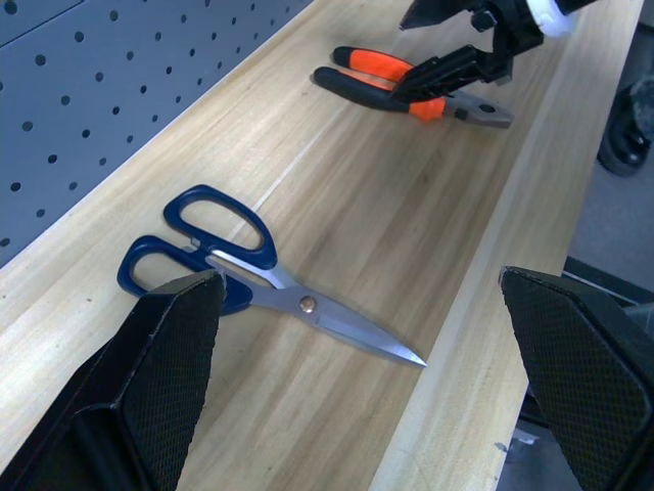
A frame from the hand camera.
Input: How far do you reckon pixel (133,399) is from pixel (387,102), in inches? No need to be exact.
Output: 12 inches
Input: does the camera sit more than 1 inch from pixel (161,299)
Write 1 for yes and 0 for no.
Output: 1
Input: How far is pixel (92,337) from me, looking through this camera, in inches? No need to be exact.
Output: 9 inches
